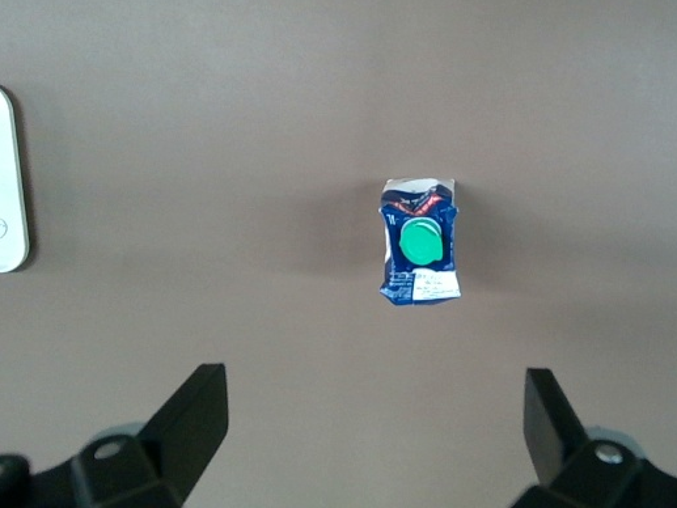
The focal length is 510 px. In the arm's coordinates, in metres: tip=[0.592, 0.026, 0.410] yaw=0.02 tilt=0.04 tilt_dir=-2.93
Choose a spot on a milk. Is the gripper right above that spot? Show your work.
Milk: at (420, 242)
Going straight down, the gripper lands at: (409, 237)
Gap right in the picture ≈ 0.009 m
Gap up in the picture ≈ -0.005 m
Picture right, in the arm's axes = (cos(yaw), sin(yaw)) = (cos(0.02), sin(0.02)) = (1.000, 0.020)
Picture up, in the arm's axes = (-sin(yaw), cos(yaw)) = (-0.020, 1.000)
Move = gap right · picture right + gap up · picture up = 0.009 · (1.000, 0.020) + (-0.005) · (-0.020, 1.000) = (0.009, -0.005) m
Target = tip + move = (0.592, 0.026) + (0.009, -0.005) = (0.601, 0.021) m
Distance to move = √(0.009² + (-0.005)²) = 0.010 m
Lined up (within 0.02 m)? 0.010 < 0.02, so yes
